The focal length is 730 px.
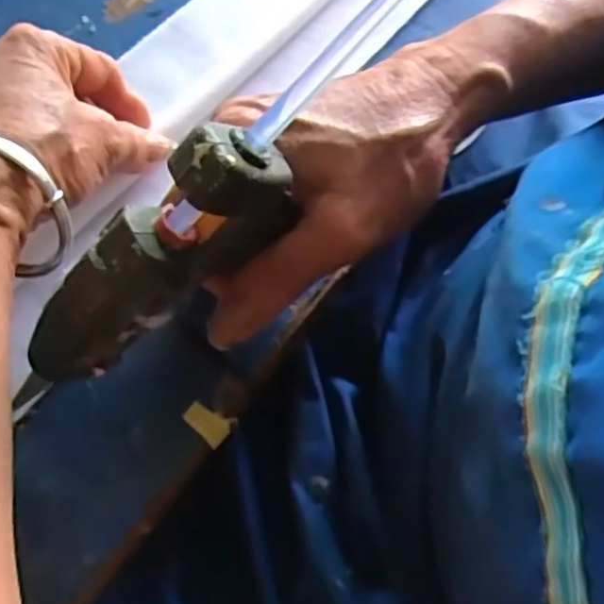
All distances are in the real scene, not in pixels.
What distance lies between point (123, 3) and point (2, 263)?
21.0 cm

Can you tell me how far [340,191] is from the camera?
231 mm

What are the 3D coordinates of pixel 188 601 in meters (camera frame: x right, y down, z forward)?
(-0.052, 0.128, 0.345)

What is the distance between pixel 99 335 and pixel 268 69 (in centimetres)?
17.6

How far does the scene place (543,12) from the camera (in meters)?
0.26

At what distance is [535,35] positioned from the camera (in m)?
0.26

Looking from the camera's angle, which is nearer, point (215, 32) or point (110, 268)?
point (110, 268)

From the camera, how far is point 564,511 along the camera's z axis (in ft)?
0.51

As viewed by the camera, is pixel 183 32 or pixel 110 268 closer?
pixel 110 268

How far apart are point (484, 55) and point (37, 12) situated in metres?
0.23

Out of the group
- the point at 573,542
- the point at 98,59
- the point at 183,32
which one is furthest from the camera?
the point at 183,32

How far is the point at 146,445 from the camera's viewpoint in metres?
0.28

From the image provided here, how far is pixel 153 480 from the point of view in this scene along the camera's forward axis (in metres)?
0.27

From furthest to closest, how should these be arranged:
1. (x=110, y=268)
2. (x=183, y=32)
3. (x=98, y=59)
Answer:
(x=183, y=32), (x=98, y=59), (x=110, y=268)

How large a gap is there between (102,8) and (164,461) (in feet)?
0.75

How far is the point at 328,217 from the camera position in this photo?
23.1 centimetres

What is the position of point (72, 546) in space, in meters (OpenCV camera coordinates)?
(-0.079, 0.082, 0.261)

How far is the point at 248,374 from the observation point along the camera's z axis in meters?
0.29

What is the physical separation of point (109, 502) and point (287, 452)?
0.366 ft

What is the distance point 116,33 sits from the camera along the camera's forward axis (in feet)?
1.16

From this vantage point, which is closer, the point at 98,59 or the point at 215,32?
the point at 98,59

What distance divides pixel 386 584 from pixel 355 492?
3.9 centimetres

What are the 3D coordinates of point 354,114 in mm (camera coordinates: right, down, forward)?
(17, -62, 237)
